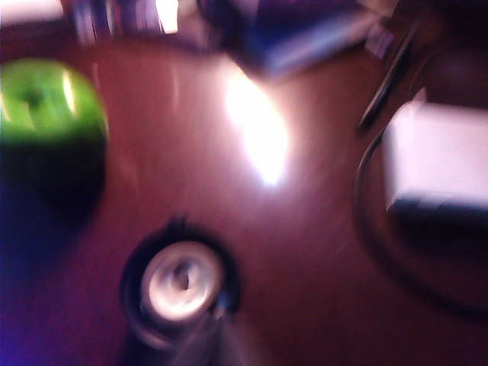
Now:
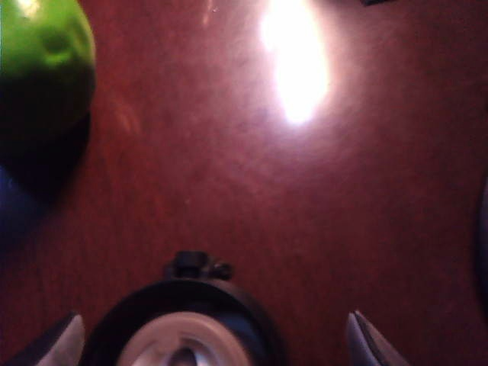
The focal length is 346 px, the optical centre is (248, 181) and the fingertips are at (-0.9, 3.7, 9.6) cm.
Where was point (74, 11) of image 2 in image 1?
[95, 107]
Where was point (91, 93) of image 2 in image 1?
[104, 155]
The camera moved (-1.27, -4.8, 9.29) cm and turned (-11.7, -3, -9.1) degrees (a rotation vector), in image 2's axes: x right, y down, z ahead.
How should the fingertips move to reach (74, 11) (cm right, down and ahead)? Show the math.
Same point in image 1: (95, 107)
Lens distortion: small
With the camera's turn undone = (95, 107) rotated by (11.7, 3, 9.1) degrees = (126, 7)
Disparity in x = 126 − 74 = 52 px
Pixels from centre = 126 − 248 = -122 px
Depth = (focal length × move right − pixels from centre × move ahead) ÷ disparity = (346 × (-1.27) − (-122) × 9.29) ÷ 52 = (-439.42 − (-1133.38)) ÷ 52 = 693.96 ÷ 52 = 13.3 cm
Right of the camera = (x − centre x) × depth ÷ focal length = (74 − 248) × 13.3 ÷ 346 = -6.7 cm
Down from the camera = (y − centre y) × depth ÷ focal length = (11 − 181) × 13.3 ÷ 346 = -6.5 cm
Offset = (right, down, depth) − fingertips = (-6.7, -6.5, 13.3) − (-0.9, 3.7, 9.6) = (-5.8, -10.2, 3.7) cm
Is that point where the fingertips would close? no
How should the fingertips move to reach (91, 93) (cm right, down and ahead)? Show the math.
Same point in image 1: (104, 155)
Lens distortion: small
With the camera's turn undone = (104, 155) rotated by (11.7, 3, 9.1) degrees = (131, 61)
Disparity in x = 131 − 91 = 40 px
Pixels from centre = 131 − 248 = -117 px
Depth = (focal length × move right − pixels from centre × move ahead) ÷ disparity = (346 × (-1.27) − (-117) × 9.29) ÷ 40 = (-439.42 − (-1086.93)) ÷ 40 = 647.51 ÷ 40 = 16.2 cm
Right of the camera = (x − centre x) × depth ÷ focal length = (91 − 248) × 16.2 ÷ 346 = -7.4 cm
Down from the camera = (y − centre y) × depth ÷ focal length = (93 − 181) × 16.2 ÷ 346 = -4.1 cm
Offset = (right, down, depth) − fingertips = (-7.4, -4.1, 16.2) − (-0.9, 3.7, 9.6) = (-6.5, -7.8, 6.6) cm
Is that point where the fingertips would close? no
